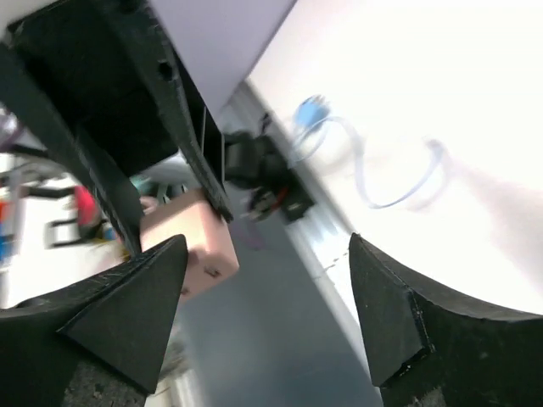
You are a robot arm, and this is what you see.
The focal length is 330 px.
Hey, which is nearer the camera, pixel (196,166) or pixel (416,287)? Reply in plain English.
Pixel (196,166) and pixel (416,287) differ in depth, and the closer of them is pixel (416,287).
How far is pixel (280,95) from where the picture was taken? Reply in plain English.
By my estimate, pixel (280,95) is 69.5 cm from the camera.
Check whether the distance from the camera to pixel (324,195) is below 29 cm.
No.
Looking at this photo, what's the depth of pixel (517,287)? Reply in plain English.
Relative to the camera, pixel (517,287) sits at a depth of 35.3 cm.
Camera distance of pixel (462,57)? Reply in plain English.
Pixel (462,57) appears at a camera distance of 43.6 cm.
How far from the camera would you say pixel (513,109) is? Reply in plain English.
The distance from the camera to pixel (513,109) is 38.4 cm.
